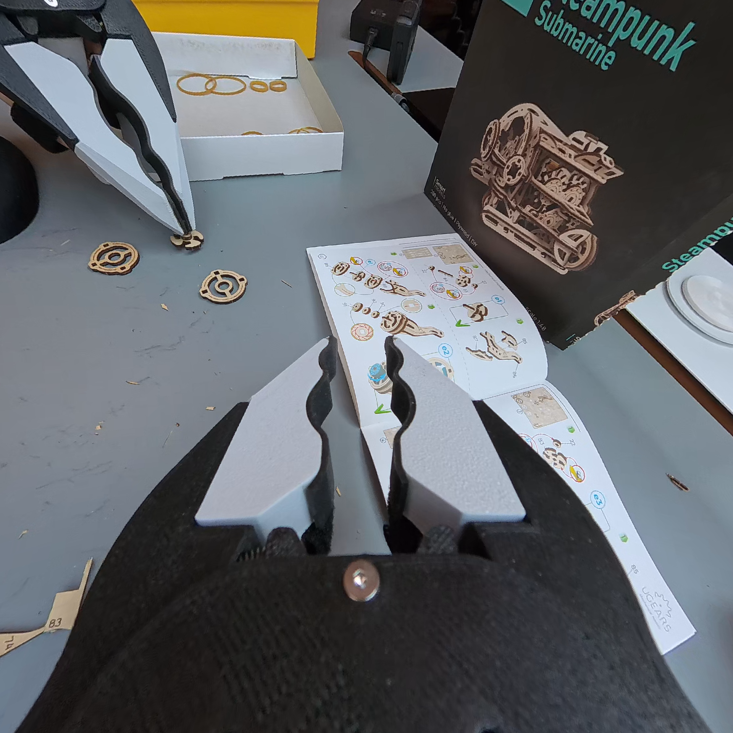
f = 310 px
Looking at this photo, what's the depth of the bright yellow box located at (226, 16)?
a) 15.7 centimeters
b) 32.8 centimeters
b) 32.8 centimeters
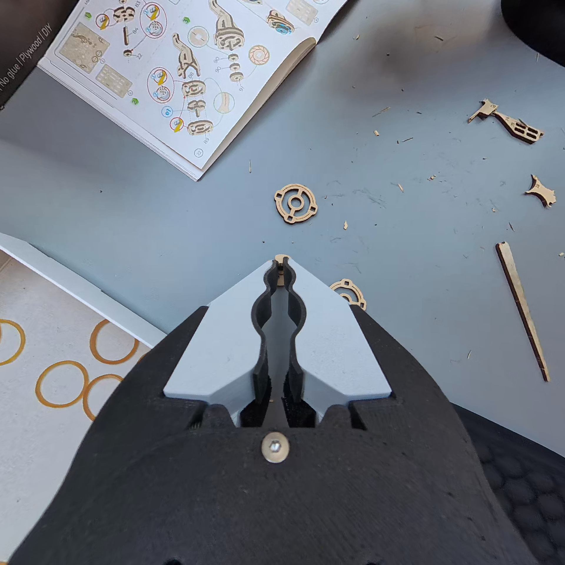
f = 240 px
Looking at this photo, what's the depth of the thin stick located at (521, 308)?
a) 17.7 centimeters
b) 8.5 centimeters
a) 17.7 centimeters
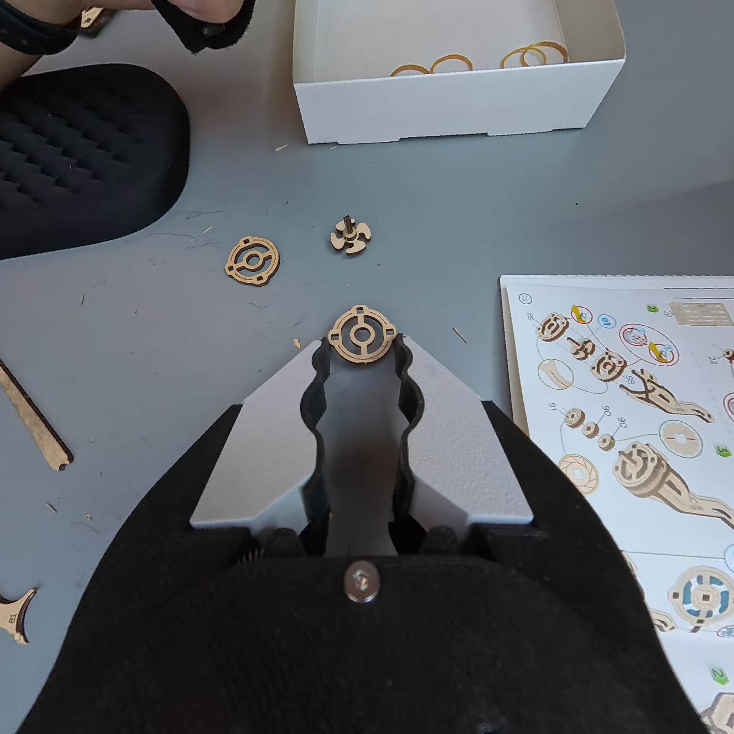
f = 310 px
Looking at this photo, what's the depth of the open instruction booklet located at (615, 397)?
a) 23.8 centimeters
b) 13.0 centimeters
b) 13.0 centimeters
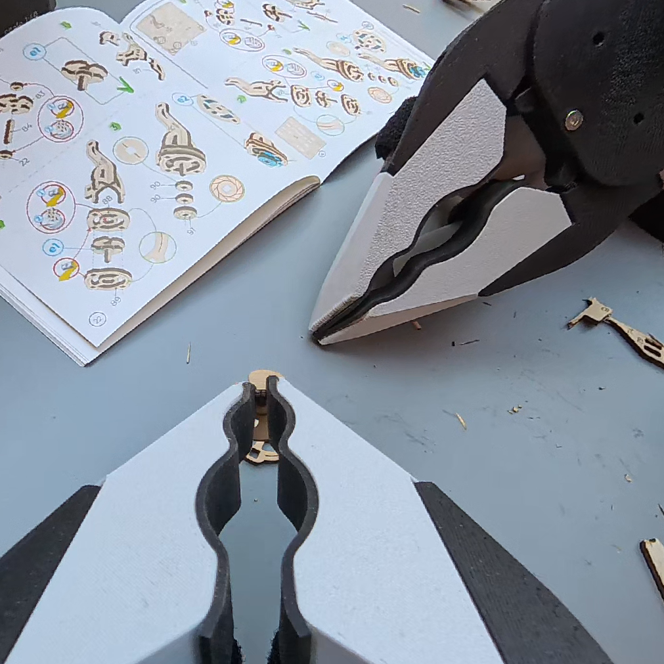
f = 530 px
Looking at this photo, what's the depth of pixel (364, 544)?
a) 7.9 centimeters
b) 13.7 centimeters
a) 7.9 centimeters
